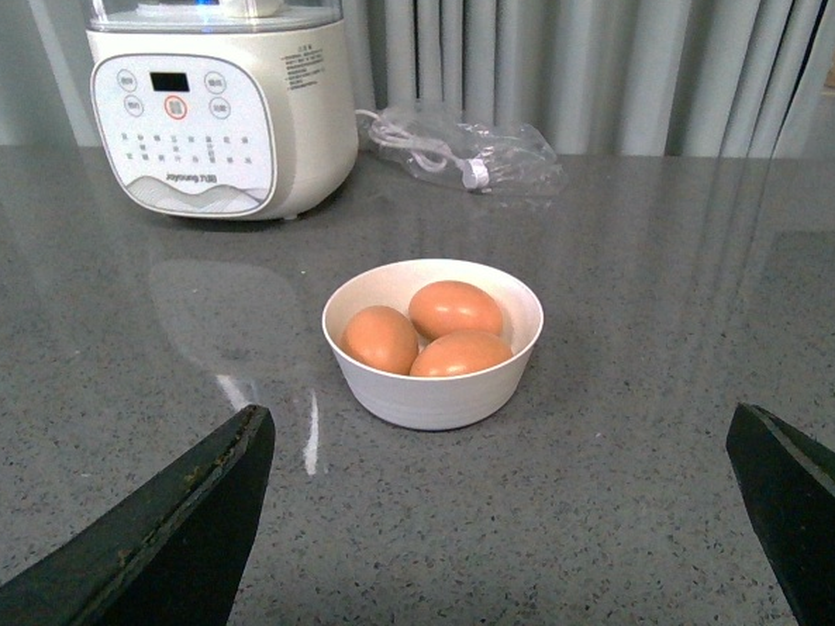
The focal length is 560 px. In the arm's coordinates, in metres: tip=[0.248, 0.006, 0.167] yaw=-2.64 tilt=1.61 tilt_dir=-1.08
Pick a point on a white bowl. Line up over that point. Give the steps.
White bowl: pixel (432, 404)
Where the gripper would land: below the picture
Offset right in the picture ≈ -0.016 m
Offset up in the picture ≈ 0.137 m
Picture right, in the arm's axes = (cos(yaw), sin(yaw)) = (cos(-2.64), sin(-2.64)) = (-0.877, -0.481)
Picture up, in the arm's axes = (-sin(yaw), cos(yaw)) = (0.481, -0.877)
Move = offset right × picture right + offset up × picture up = -0.016 × (-0.877, -0.481) + 0.137 × (0.481, -0.877) = (0.080, -0.112) m
Target = tip + move = (0.248, 0.006) + (0.080, -0.112) = (0.328, -0.106) m
Length of the move = √(0.080² + (-0.112)²) = 0.138 m
Already lined up (within 0.02 m)? 0.138 ≥ 0.02, so no
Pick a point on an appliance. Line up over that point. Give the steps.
Appliance: pixel (223, 92)
Where the gripper would land: below the picture
Offset right in the picture ≈ -0.179 m
Offset up in the picture ≈ 0.376 m
Picture right, in the arm's axes = (cos(yaw), sin(yaw)) = (cos(-2.64), sin(-2.64)) = (-0.877, -0.481)
Picture up, in the arm's axes = (-sin(yaw), cos(yaw)) = (0.481, -0.877)
Move = offset right × picture right + offset up × picture up = -0.179 × (-0.877, -0.481) + 0.376 × (0.481, -0.877) = (0.338, -0.244) m
Target = tip + move = (0.248, 0.006) + (0.338, -0.244) = (0.586, -0.238) m
Length of the move = √(0.338² + (-0.244)²) = 0.417 m
Already lined up (within 0.02 m)? 0.417 ≥ 0.02, so no
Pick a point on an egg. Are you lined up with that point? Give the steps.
Egg: pixel (379, 338)
Where the gripper would land: below the picture
Offset right in the picture ≈ -0.044 m
Offset up in the picture ≈ 0.170 m
Picture right, in the arm's axes = (cos(yaw), sin(yaw)) = (cos(-2.64), sin(-2.64)) = (-0.877, -0.481)
Picture up, in the arm's axes = (-sin(yaw), cos(yaw)) = (0.481, -0.877)
Move = offset right × picture right + offset up × picture up = -0.044 × (-0.877, -0.481) + 0.170 × (0.481, -0.877) = (0.120, -0.128) m
Target = tip + move = (0.248, 0.006) + (0.120, -0.128) = (0.368, -0.122) m
Length of the move = √(0.120² + (-0.128)²) = 0.175 m
Lined up (within 0.02 m)? 0.175 ≥ 0.02, so no
